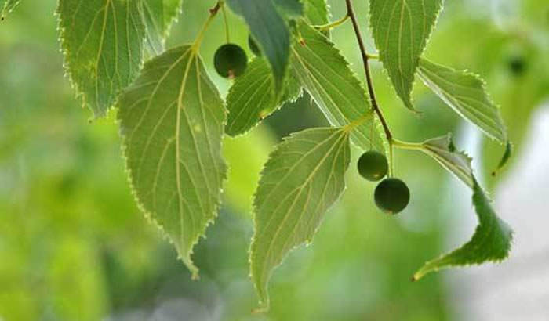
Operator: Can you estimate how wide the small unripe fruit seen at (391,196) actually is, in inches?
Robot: The small unripe fruit seen at (391,196) has a width of 0.4 in.
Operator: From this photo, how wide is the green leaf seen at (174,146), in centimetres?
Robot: From the image, the width of the green leaf seen at (174,146) is estimated at 2.7 cm.
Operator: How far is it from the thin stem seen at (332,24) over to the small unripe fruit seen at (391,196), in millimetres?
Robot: The straight-line distance between the thin stem seen at (332,24) and the small unripe fruit seen at (391,196) is 54 mm.
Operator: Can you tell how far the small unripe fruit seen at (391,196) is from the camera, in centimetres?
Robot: In camera coordinates, the small unripe fruit seen at (391,196) has a depth of 49.8 cm.
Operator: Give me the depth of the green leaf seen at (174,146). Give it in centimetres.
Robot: Looking through the camera, the green leaf seen at (174,146) is about 47.2 cm away.
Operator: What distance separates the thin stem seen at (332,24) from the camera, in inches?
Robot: Measured from the camera, the thin stem seen at (332,24) is 19.2 in away.
